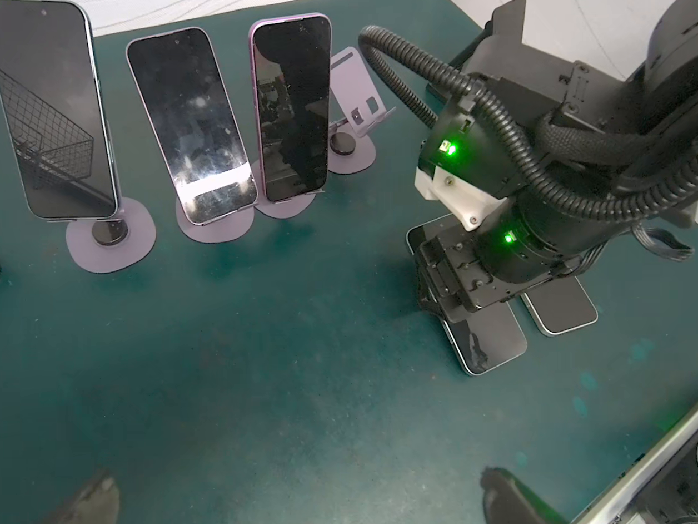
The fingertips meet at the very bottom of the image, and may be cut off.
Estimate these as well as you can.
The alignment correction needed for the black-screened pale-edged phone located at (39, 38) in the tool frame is 18.1 centimetres left and 11.3 centimetres up.
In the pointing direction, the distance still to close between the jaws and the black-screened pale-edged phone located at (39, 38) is 25.4 centimetres.
